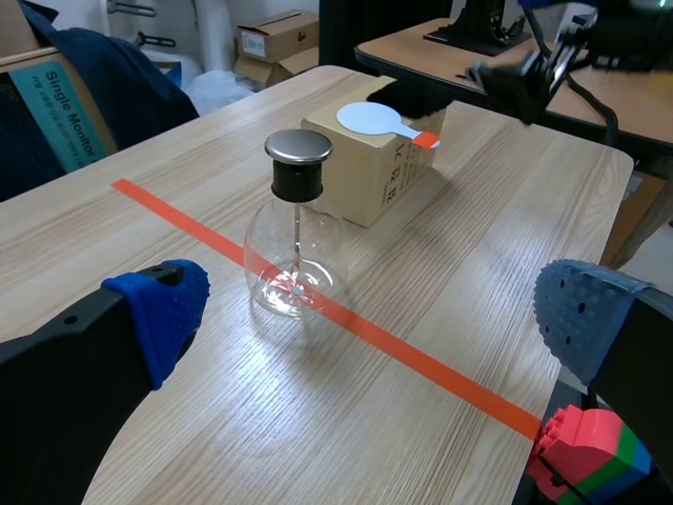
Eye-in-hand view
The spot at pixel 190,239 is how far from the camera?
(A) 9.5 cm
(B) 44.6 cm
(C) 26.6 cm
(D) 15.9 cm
B
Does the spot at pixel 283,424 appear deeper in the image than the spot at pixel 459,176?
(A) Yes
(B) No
B
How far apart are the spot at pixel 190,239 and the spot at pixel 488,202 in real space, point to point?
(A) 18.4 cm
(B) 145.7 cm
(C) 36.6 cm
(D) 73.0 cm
C
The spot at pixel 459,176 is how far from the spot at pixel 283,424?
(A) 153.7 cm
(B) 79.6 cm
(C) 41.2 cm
C
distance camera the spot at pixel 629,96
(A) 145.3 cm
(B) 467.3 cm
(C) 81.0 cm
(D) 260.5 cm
C
